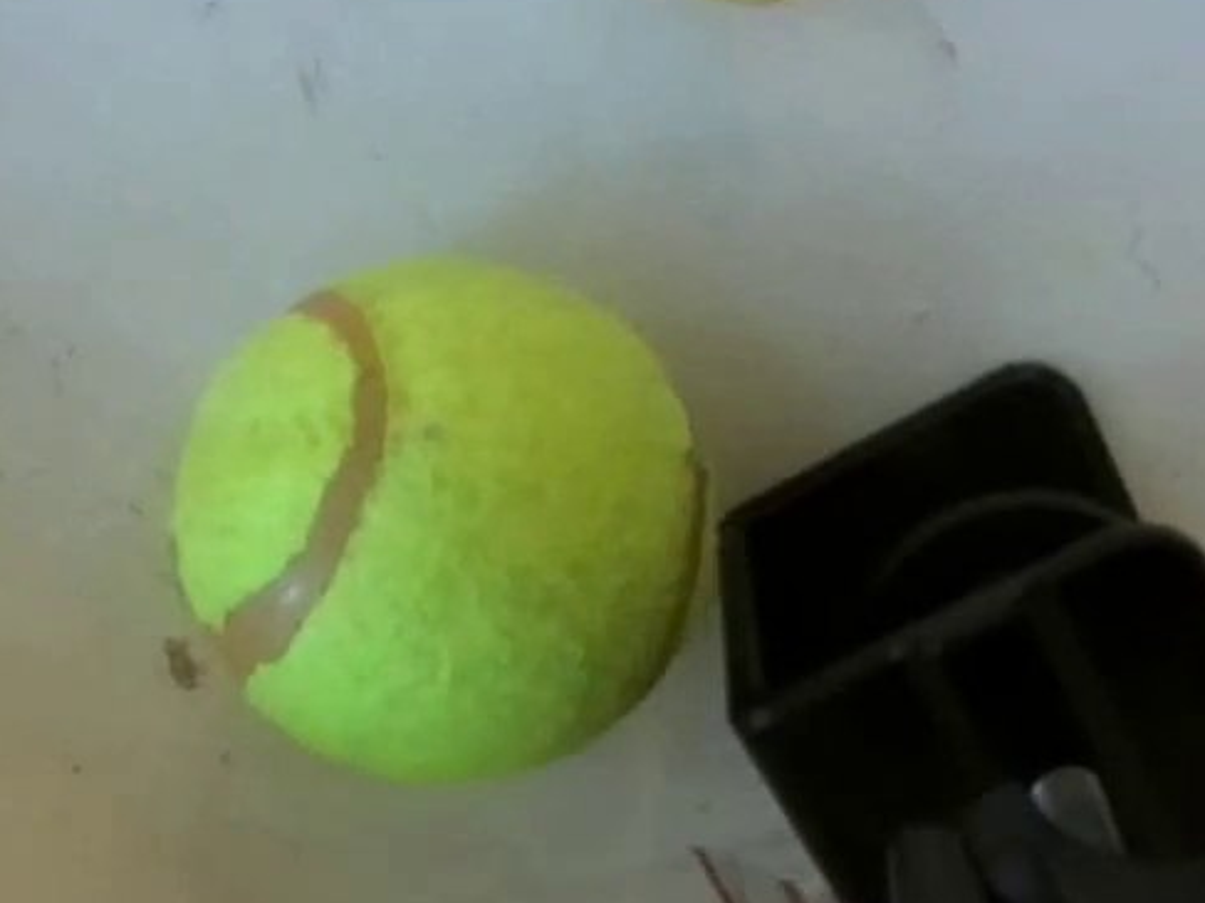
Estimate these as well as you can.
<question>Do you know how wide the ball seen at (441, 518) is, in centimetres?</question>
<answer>~5.8 centimetres.</answer>
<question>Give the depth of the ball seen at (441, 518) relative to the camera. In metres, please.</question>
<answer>~0.190 metres.</answer>
